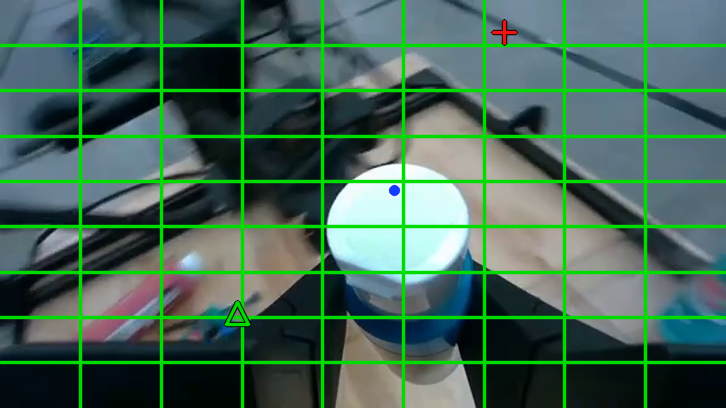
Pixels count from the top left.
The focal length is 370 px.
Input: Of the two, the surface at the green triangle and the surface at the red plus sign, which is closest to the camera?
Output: The surface at the green triangle.
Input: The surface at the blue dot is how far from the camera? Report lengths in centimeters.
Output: 7.3 centimetres.
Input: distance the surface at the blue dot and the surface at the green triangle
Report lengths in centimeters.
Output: 44.5 centimetres.
